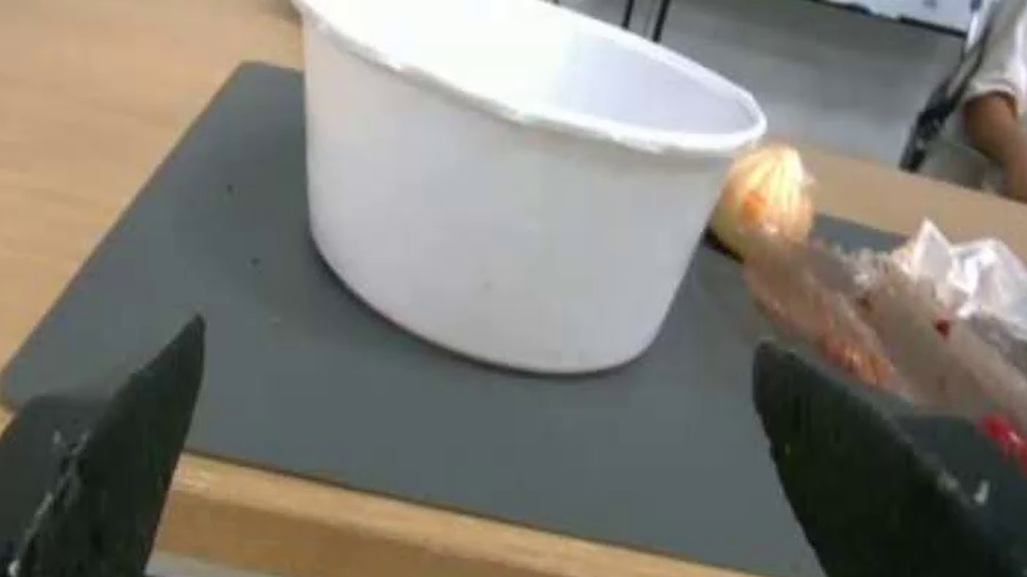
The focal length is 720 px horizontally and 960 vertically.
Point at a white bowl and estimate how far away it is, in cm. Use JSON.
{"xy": [521, 160], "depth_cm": 27.6}
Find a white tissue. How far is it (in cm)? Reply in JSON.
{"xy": [976, 278], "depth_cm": 49.3}
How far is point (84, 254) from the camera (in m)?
0.332
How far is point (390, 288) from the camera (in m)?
0.322
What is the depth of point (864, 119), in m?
2.978
